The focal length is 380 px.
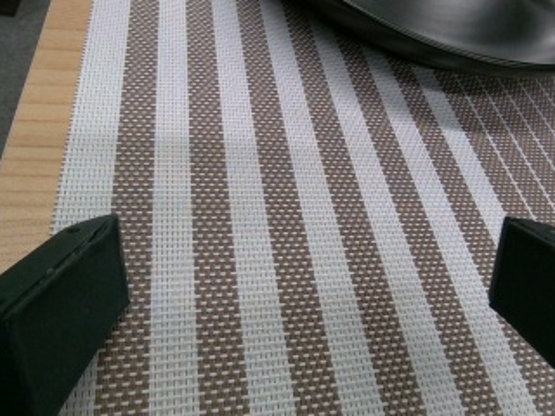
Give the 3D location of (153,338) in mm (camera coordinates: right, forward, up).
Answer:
(-30, 92, -32)

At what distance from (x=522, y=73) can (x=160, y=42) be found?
0.474 feet

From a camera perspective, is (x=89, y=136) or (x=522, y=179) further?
(x=522, y=179)

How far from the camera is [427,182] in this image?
5.47 inches

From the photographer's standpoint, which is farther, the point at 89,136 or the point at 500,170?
the point at 500,170

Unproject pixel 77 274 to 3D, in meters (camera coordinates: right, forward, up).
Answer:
(-0.035, 0.065, -0.012)

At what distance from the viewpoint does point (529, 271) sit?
0.255 feet

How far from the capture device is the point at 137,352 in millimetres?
89

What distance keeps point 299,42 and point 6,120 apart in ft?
3.206

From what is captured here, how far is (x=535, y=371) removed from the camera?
0.355ft

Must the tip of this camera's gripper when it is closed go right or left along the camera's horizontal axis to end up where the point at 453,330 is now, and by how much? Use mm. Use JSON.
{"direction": "right", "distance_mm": 43}

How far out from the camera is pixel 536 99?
0.607ft

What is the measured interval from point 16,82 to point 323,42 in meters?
1.063

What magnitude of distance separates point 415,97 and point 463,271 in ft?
0.265

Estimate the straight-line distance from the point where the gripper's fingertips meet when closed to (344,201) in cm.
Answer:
2.1

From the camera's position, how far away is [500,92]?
7.12 inches

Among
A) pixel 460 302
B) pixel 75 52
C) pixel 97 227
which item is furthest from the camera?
pixel 75 52

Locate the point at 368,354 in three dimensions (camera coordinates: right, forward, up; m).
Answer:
(0.024, 0.101, -0.039)

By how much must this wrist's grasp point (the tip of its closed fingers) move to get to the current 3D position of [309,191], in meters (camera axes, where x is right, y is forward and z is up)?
(0.002, 0.012, 0.013)

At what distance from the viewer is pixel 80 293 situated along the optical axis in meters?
0.066

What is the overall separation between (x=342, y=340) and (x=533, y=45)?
0.188 metres

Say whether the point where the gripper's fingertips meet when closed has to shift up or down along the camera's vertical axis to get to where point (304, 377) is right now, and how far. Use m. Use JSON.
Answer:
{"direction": "down", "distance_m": 0.035}

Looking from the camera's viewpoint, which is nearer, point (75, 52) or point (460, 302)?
point (460, 302)

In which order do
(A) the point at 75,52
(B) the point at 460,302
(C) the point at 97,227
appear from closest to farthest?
(C) the point at 97,227 → (B) the point at 460,302 → (A) the point at 75,52

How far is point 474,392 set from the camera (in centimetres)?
10.1

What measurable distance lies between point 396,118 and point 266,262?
0.285ft

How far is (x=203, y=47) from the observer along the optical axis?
15.2cm
